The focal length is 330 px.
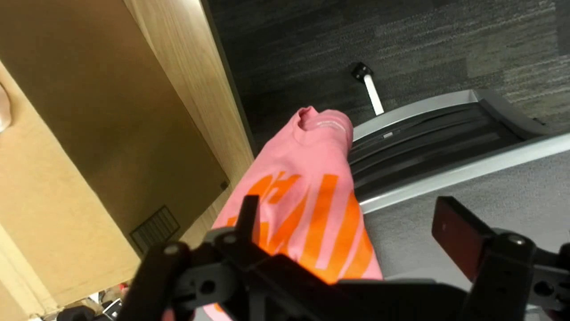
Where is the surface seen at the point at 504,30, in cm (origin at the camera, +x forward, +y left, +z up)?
(108.6, -72.6, 43.7)

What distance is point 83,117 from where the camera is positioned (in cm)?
37.4

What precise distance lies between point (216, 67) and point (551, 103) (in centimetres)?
119.4

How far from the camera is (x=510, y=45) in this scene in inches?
43.20

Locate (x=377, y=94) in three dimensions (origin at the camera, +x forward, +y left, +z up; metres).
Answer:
(1.218, -0.340, 0.253)

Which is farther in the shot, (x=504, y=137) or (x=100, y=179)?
(x=504, y=137)

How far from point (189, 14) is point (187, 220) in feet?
1.068

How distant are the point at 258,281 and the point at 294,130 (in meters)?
0.217

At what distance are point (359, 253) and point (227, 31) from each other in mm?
1230

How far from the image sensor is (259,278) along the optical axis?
0.089 m

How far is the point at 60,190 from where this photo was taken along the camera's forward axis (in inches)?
13.95

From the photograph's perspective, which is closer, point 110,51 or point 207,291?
point 207,291

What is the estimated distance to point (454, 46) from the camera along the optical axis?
3.705 ft

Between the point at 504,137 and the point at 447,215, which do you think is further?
the point at 504,137

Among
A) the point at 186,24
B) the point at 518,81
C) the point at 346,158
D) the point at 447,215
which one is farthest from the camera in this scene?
the point at 518,81

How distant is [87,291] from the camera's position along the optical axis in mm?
395

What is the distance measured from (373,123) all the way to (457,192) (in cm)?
60.1

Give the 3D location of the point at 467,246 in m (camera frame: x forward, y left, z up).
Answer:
(0.132, -0.073, -0.034)

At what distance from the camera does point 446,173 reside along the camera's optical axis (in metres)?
0.206

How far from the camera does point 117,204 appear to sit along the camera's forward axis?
1.198ft

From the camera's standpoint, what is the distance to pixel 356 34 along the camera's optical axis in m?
1.174

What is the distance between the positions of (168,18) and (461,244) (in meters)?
0.547

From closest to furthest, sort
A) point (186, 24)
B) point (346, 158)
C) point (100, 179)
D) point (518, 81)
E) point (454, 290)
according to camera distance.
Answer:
point (454, 290) → point (346, 158) → point (100, 179) → point (186, 24) → point (518, 81)
